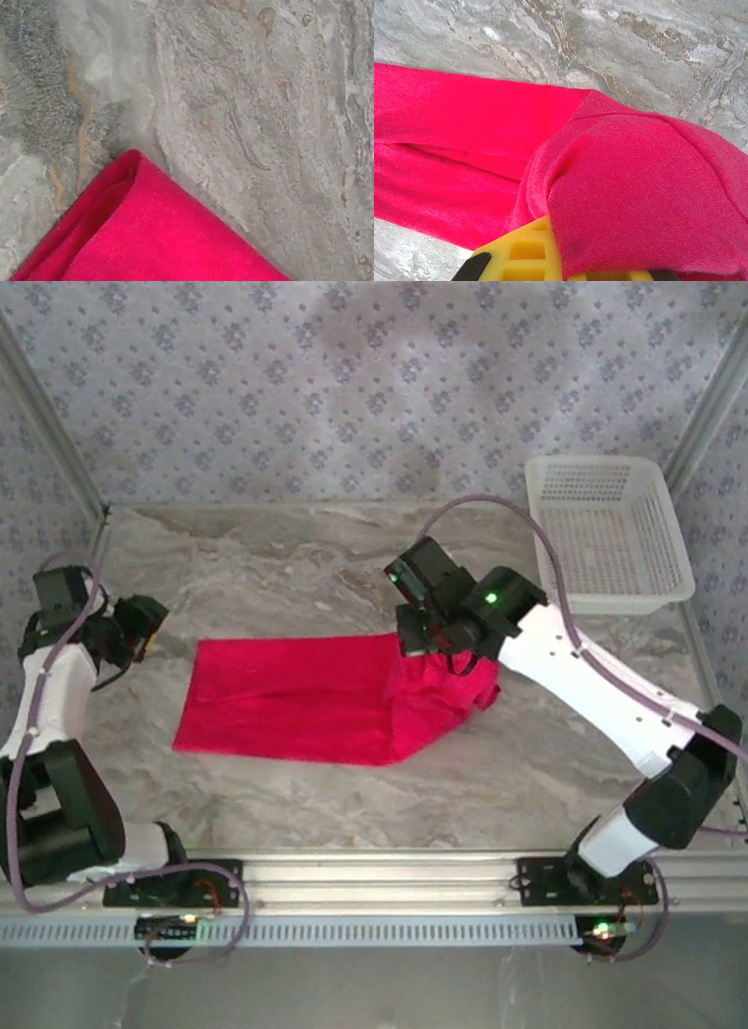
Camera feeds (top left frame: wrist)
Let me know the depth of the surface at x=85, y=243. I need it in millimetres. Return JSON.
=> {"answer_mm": 219}
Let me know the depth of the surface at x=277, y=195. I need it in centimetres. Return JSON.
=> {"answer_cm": 29.4}
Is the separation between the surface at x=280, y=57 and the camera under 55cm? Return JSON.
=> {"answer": true}
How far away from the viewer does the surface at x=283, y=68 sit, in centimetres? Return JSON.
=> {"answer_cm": 29.0}
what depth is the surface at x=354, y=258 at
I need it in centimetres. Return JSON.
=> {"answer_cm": 34.4}
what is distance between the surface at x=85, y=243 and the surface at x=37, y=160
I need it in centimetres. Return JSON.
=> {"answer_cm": 4.3}
